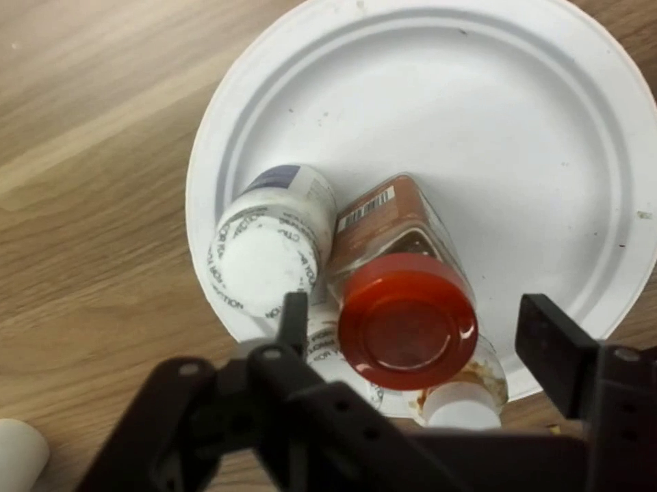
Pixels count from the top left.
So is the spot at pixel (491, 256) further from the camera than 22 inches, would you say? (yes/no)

no

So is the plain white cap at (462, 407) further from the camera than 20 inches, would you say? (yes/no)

no

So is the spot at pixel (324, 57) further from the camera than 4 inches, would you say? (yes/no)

yes

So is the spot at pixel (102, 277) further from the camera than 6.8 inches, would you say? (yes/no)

yes

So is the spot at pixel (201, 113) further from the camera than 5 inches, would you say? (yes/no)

yes

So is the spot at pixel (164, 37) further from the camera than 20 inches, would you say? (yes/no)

no

